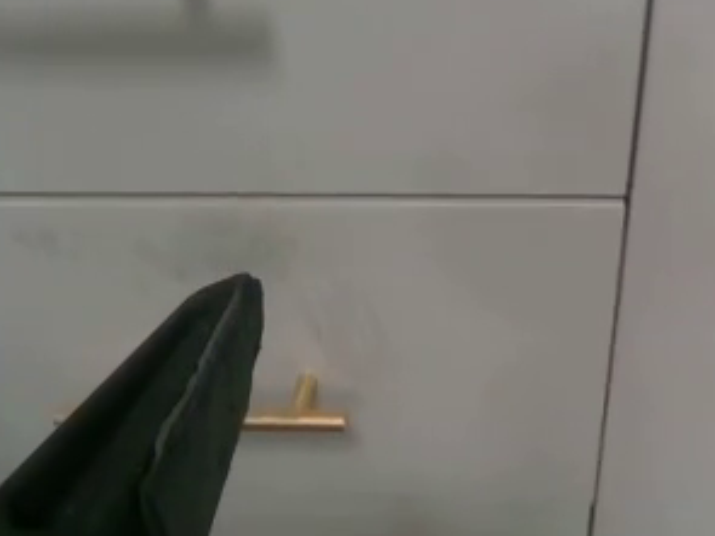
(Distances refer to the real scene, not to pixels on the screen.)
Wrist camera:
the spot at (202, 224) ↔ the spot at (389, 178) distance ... 9.1 cm
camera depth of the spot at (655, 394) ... 43.9 cm
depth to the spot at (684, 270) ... 37.5 cm
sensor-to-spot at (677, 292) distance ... 38.4 cm
